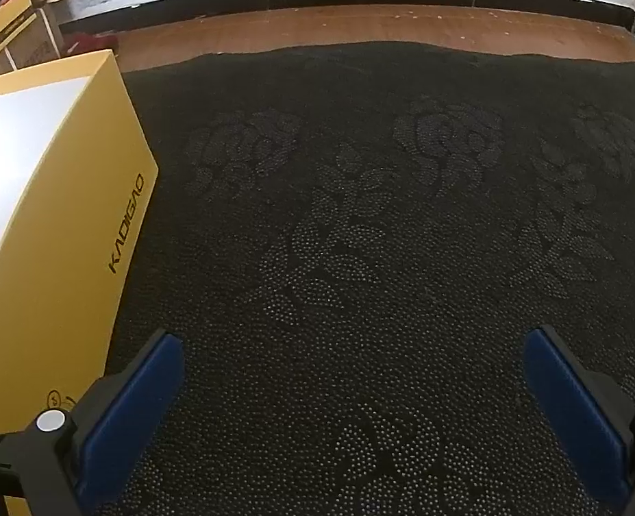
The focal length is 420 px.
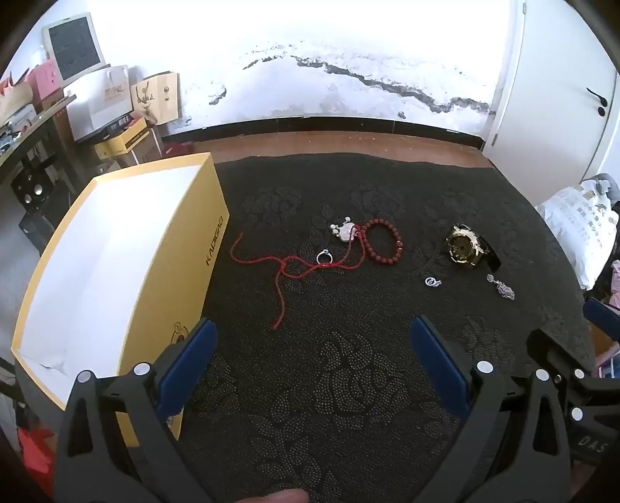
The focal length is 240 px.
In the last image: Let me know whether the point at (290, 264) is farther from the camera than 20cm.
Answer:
Yes
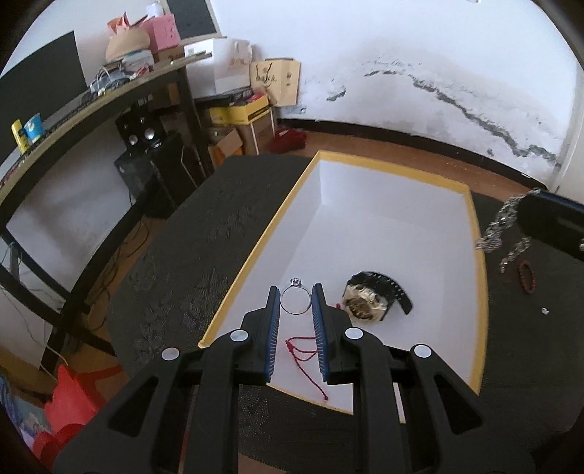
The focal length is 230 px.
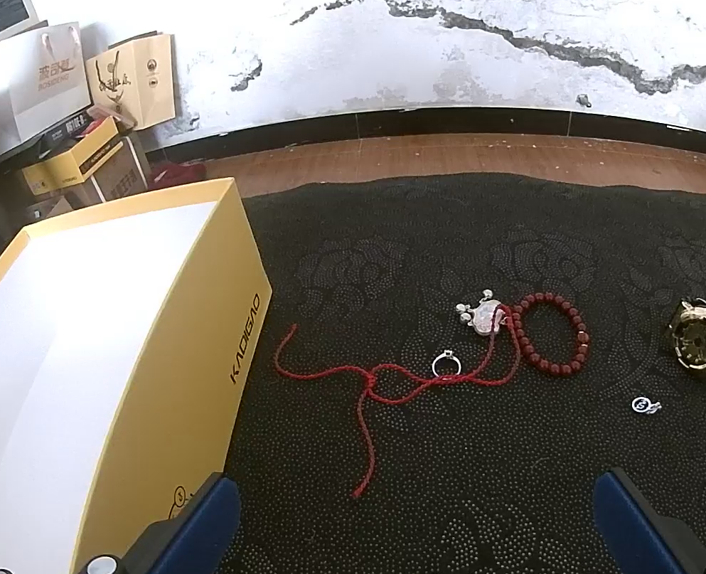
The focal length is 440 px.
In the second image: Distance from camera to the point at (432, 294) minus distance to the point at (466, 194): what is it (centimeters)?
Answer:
-12.8
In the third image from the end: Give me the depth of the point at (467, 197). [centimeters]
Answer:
39.4
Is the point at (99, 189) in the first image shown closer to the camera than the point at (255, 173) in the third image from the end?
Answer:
Yes
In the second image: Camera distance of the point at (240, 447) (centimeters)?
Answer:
16.9
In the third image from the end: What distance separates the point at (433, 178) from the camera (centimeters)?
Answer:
42.6
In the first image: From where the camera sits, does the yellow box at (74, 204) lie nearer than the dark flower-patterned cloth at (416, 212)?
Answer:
Yes
